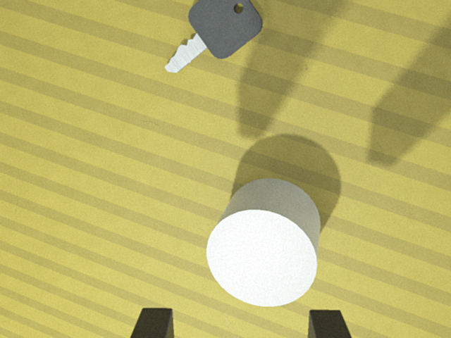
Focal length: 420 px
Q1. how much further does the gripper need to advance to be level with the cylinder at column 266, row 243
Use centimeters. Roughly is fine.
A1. Still 4 centimeters.

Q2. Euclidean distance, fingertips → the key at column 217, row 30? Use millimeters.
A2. Approximately 116 millimeters.

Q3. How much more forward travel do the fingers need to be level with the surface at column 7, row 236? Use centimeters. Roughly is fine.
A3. Around 11 centimeters forward.

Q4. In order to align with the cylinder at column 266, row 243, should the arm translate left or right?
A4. Pretty sure it's right.

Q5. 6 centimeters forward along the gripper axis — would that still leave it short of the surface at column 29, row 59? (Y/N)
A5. Y.

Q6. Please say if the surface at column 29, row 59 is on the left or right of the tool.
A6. It's left for the surface at column 29, row 59.

